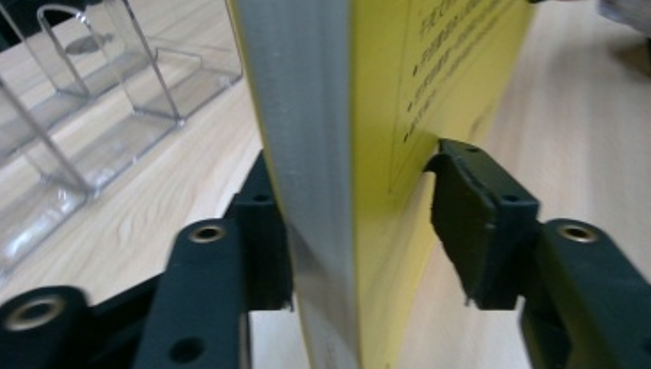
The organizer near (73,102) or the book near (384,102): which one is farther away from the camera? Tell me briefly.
That would be the organizer.
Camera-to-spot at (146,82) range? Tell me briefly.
The depth is 27.5 cm.
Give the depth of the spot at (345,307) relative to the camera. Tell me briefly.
I'd estimate 8.5 cm.
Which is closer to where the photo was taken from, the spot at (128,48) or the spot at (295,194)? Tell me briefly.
The spot at (295,194), I think.
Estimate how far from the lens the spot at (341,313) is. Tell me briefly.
8.6 cm from the camera.
